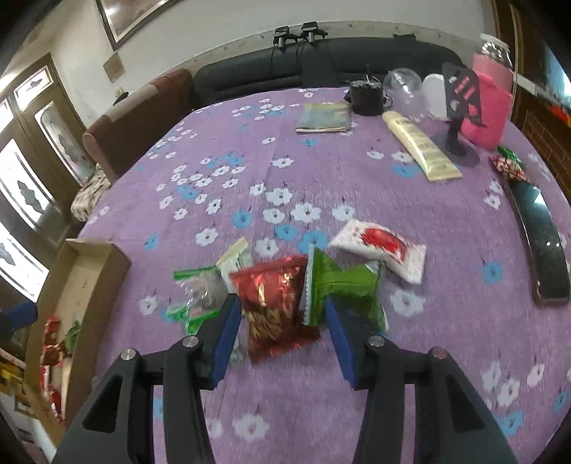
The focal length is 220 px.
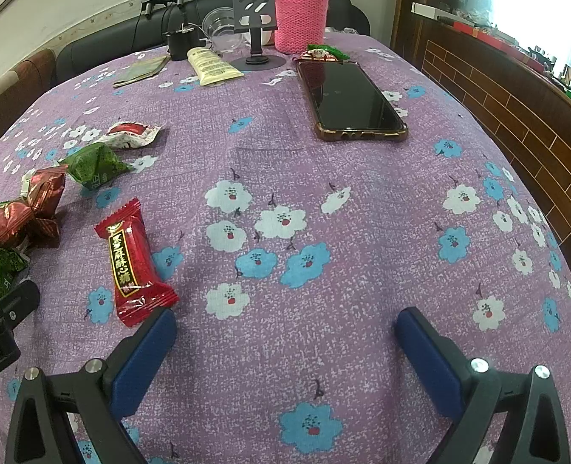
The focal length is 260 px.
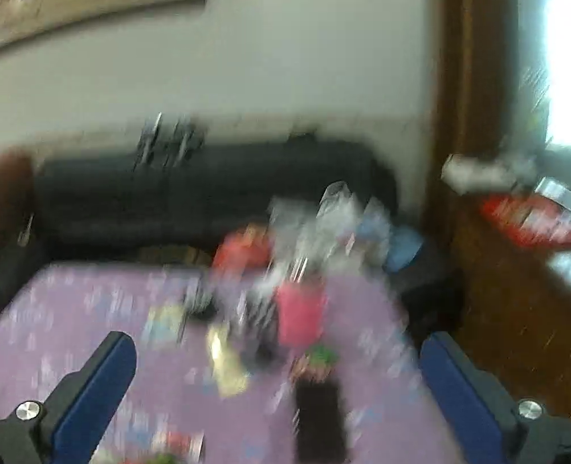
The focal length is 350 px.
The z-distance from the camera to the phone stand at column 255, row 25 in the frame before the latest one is 265 millimeters.
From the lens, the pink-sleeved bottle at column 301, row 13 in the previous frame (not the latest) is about 264 millimeters away.
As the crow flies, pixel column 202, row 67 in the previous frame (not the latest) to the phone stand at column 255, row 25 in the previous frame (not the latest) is 92 millimeters.
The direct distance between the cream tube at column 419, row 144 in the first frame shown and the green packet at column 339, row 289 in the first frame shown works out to 211 millimeters.
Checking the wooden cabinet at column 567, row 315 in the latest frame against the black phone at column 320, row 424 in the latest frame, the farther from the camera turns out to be the wooden cabinet.
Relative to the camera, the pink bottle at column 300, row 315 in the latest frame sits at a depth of 566 millimeters.
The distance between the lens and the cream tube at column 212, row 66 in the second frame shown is 269 millimeters.
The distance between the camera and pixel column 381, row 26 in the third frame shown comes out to 1466 millimeters.
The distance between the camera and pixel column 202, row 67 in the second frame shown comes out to 270 millimeters.
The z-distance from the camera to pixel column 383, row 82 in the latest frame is 1599 millimeters.
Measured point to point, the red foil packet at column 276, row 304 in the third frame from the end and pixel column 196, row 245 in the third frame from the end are 126 millimeters apart.
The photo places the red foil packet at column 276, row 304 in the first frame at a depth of 123 millimeters.
